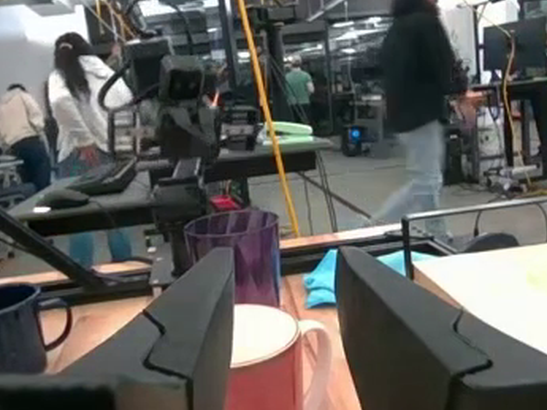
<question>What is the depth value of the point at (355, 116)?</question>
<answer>528 cm.</answer>
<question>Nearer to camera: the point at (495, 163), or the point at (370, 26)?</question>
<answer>The point at (495, 163).</answer>
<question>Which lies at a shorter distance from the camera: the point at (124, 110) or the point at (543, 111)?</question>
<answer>The point at (124, 110).</answer>
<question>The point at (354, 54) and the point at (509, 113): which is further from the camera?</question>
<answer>The point at (354, 54).</answer>
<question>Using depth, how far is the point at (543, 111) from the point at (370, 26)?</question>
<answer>189 cm.</answer>
